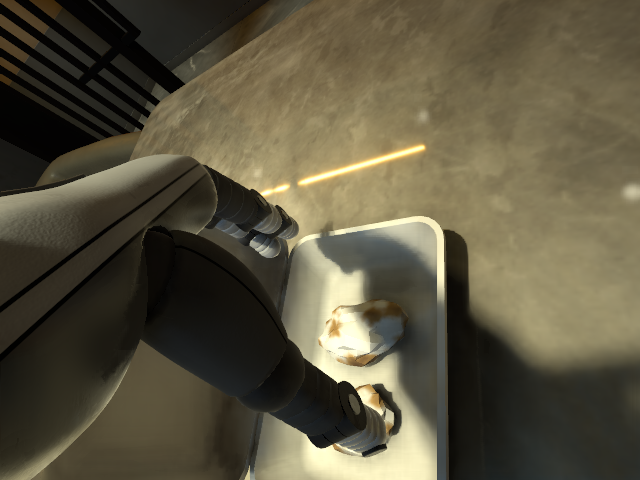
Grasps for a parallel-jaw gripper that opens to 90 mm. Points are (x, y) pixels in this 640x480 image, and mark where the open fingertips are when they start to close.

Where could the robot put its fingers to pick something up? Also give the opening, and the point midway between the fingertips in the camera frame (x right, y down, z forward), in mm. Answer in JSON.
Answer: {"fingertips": [[363, 293], [370, 385]], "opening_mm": 64, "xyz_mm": [33, 67, 244]}

